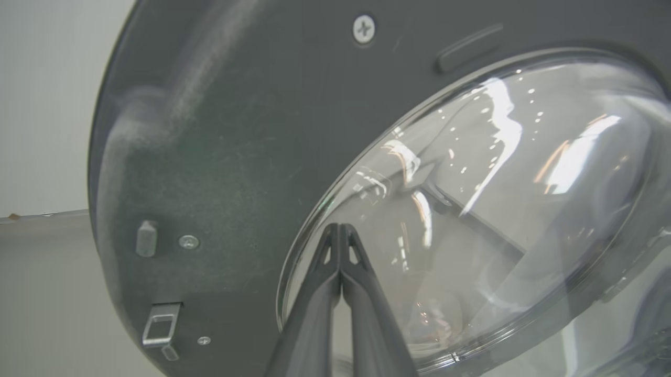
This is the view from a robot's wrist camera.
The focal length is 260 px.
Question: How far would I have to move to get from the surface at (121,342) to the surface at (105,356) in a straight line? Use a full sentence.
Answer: The segment joining the surface at (121,342) and the surface at (105,356) has a length of 3.3 centimeters.

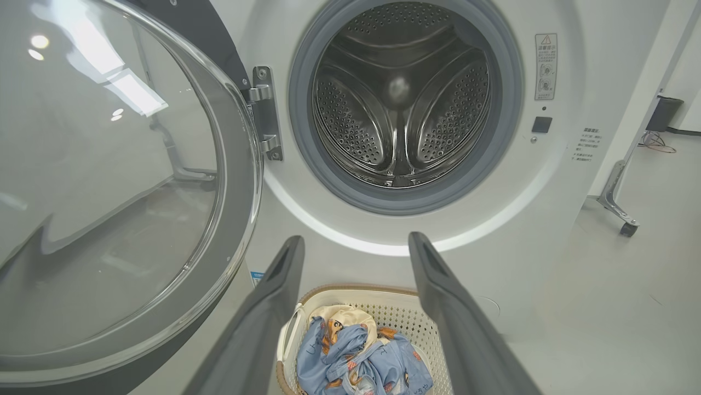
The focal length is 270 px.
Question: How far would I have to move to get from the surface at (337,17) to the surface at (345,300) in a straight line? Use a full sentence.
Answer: The segment joining the surface at (337,17) and the surface at (345,300) has a length of 48.6 centimeters.

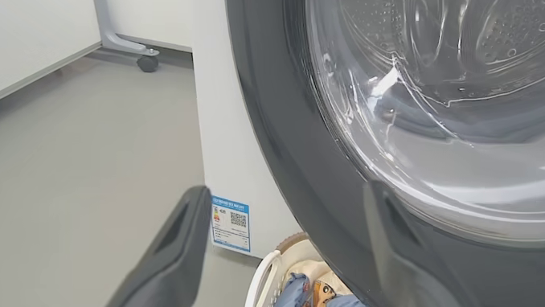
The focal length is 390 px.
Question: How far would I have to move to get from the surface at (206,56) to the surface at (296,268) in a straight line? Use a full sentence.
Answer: The segment joining the surface at (206,56) and the surface at (296,268) has a length of 29.6 centimeters.

